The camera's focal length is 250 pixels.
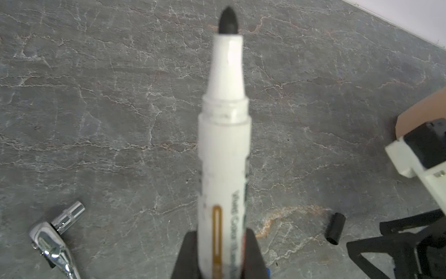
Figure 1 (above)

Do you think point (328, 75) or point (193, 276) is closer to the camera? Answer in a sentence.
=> Of point (328, 75) and point (193, 276), nearest the camera position is point (193, 276).
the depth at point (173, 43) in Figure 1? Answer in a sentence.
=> Measured from the camera, point (173, 43) in Figure 1 is 317 mm away.
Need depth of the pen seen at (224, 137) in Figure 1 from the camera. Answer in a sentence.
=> Looking through the camera, the pen seen at (224, 137) in Figure 1 is about 57 mm away.
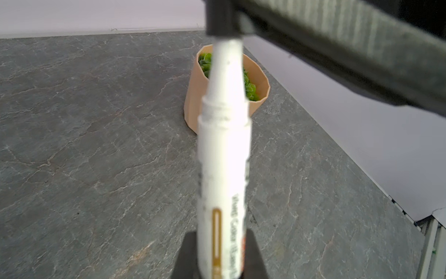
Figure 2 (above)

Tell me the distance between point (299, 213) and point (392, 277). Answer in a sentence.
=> Between point (299, 213) and point (392, 277), the distance is 184 mm.
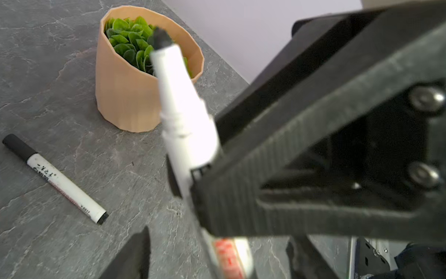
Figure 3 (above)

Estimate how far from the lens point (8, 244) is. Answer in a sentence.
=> The depth at point (8, 244) is 232 mm.
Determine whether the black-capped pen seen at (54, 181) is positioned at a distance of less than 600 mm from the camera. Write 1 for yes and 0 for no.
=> 1
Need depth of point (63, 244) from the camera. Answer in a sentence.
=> The camera is separated from point (63, 244) by 254 mm.
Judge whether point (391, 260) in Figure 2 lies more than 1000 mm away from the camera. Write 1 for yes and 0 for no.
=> 0
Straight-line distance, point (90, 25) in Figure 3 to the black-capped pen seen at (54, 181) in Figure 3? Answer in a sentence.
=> Measured in 3D, the distance from point (90, 25) in Figure 3 to the black-capped pen seen at (54, 181) in Figure 3 is 297 mm.
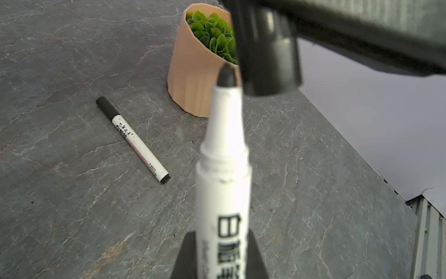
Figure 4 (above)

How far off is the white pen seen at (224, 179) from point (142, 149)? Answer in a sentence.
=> A straight line from point (142, 149) to the white pen seen at (224, 179) would be 268 mm long.
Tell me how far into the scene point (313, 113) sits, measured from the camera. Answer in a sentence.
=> Looking through the camera, point (313, 113) is about 588 mm away.
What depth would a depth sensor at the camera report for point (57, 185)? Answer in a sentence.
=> From the lens, point (57, 185) is about 254 mm away.
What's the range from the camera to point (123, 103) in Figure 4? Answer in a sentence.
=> The camera sees point (123, 103) in Figure 4 at a depth of 345 mm.
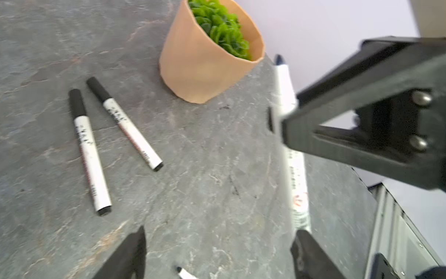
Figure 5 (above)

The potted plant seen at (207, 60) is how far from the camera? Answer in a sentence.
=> Looking through the camera, the potted plant seen at (207, 60) is about 306 mm away.
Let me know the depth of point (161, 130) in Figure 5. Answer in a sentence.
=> The distance from the camera to point (161, 130) in Figure 5 is 340 mm.
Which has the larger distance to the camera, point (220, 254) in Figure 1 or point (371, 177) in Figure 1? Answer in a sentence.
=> Of point (220, 254) in Figure 1 and point (371, 177) in Figure 1, the camera is farther from point (371, 177) in Figure 1.
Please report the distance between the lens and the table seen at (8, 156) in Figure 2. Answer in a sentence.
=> The table seen at (8, 156) in Figure 2 sits 308 mm from the camera.
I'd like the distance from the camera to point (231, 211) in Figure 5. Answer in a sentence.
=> From the lens, point (231, 211) in Figure 5 is about 354 mm away.
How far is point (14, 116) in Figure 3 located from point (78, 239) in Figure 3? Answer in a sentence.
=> A straight line from point (14, 116) in Figure 3 to point (78, 239) in Figure 3 would be 159 mm long.
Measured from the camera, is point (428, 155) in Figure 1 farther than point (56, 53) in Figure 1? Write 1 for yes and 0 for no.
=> 0
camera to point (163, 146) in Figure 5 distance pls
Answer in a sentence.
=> Looking through the camera, point (163, 146) in Figure 5 is about 331 mm away.
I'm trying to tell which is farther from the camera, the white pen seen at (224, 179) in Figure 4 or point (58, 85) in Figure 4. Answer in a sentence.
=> Between the white pen seen at (224, 179) in Figure 4 and point (58, 85) in Figure 4, the object deeper in the scene is point (58, 85) in Figure 4.
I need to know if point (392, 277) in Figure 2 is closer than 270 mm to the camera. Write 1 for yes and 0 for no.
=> 0
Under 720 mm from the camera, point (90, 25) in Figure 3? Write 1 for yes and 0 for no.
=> 1
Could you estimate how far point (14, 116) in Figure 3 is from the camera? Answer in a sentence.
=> The z-distance from the camera to point (14, 116) in Figure 3 is 286 mm.
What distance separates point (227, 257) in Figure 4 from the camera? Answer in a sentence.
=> Point (227, 257) in Figure 4 lies at roughly 63 mm from the camera.
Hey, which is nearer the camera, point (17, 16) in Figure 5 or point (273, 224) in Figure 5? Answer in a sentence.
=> In the depth comparison of point (17, 16) in Figure 5 and point (273, 224) in Figure 5, the closer one is point (17, 16) in Figure 5.
